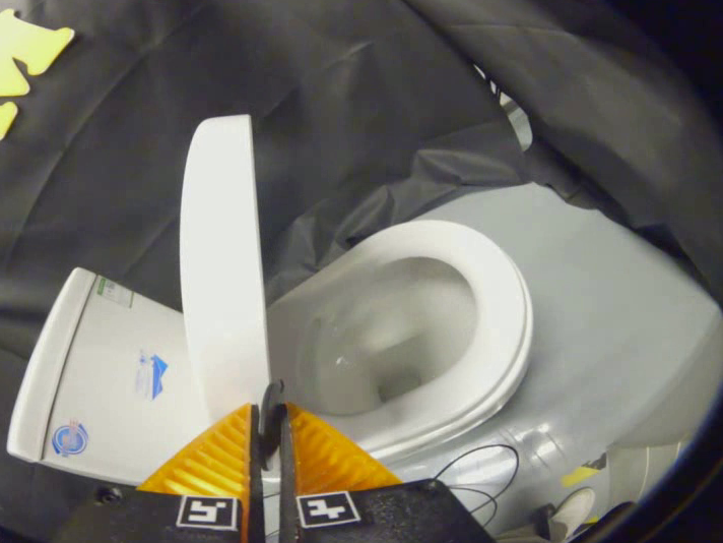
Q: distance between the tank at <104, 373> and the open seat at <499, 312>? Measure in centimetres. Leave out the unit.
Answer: 49.6
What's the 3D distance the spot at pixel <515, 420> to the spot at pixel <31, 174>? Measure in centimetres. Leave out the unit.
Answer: 138.6
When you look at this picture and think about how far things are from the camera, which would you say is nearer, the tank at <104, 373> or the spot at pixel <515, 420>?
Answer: tank at <104, 373>
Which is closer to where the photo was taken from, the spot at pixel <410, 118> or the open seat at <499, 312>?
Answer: open seat at <499, 312>
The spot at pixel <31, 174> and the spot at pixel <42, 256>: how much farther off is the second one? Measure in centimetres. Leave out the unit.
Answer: 14.6
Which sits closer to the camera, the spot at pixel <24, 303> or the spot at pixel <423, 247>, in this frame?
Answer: spot at pixel <423, 247>
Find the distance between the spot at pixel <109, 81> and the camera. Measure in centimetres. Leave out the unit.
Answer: 50.2
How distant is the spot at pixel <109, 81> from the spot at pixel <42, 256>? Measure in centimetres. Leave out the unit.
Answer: 66.8
